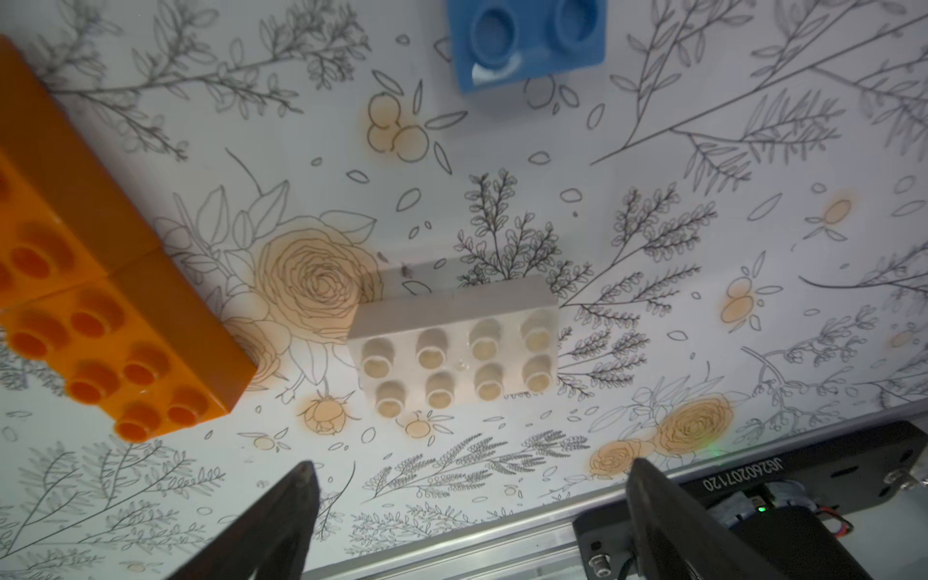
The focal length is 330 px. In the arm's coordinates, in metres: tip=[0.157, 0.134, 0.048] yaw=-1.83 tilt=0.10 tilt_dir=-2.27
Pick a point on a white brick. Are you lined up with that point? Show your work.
White brick: at (455, 352)
Spot straight below the gripper: (461, 377)
Gap right in the picture ≈ -0.003 m
Gap up in the picture ≈ 0.028 m
Picture right, in the arm's axes = (cos(yaw), sin(yaw)) = (cos(-1.83), sin(-1.83)) = (-0.256, -0.967)
Picture up, in the arm's axes = (-sin(yaw), cos(yaw)) = (0.967, -0.256)
Move = gap right * picture right + gap up * picture up = -0.003 * (-0.256, -0.967) + 0.028 * (0.967, -0.256) = (0.028, -0.004) m
New position = tip + move = (0.157, 0.134) + (0.028, -0.004) = (0.185, 0.130) m
Distance to move = sqrt(0.028^2 + (-0.004)^2) = 0.028 m
Lined up (within 0.02 m)? 0.028 >= 0.02, so no
